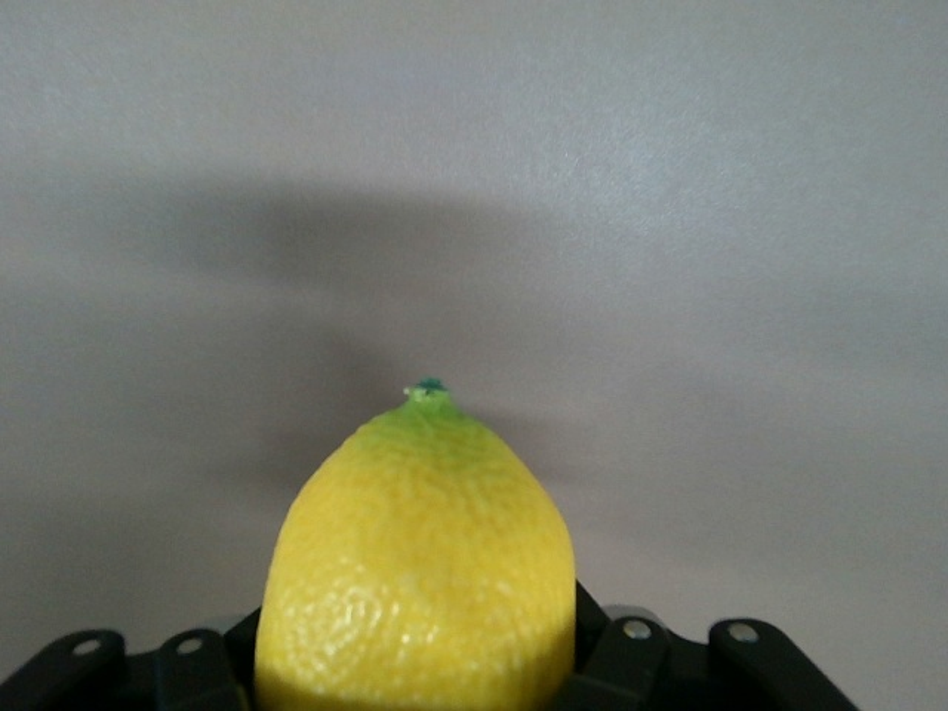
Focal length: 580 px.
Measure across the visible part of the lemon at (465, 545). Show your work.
Physical size ≈ 5.4 cm
Edges: (276, 545), (571, 545)
Size in pixels = 571 - 276 = 295 px
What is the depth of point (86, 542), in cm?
26.2
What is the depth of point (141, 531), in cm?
25.9
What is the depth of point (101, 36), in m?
0.21
